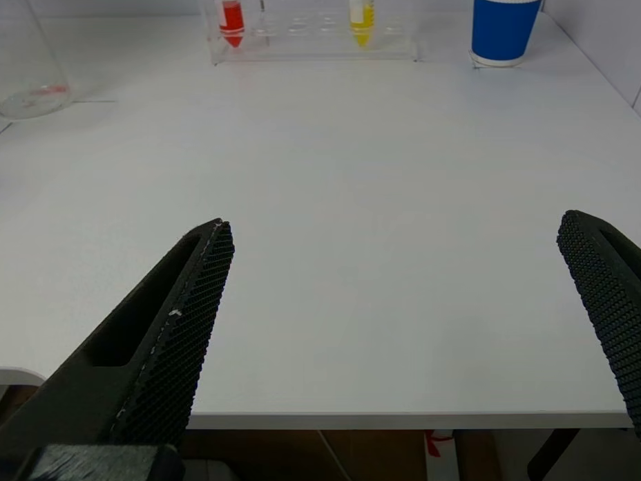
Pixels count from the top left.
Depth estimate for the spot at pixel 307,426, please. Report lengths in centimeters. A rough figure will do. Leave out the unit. 22
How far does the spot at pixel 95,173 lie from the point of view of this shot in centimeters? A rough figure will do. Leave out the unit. 38
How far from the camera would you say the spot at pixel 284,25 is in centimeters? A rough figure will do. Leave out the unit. 60
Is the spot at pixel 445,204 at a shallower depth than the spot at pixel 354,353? no
